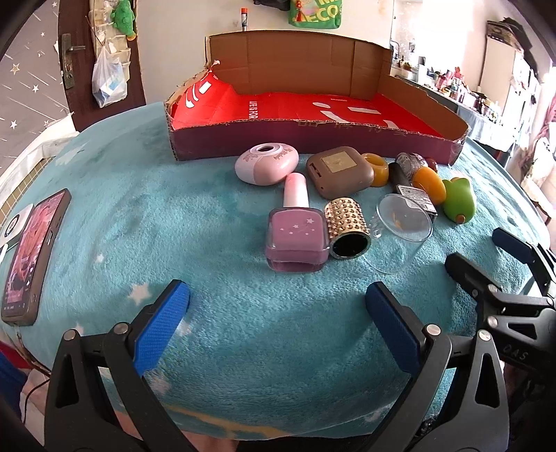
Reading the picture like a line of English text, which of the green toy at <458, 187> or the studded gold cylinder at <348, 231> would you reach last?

the green toy

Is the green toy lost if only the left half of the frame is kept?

yes

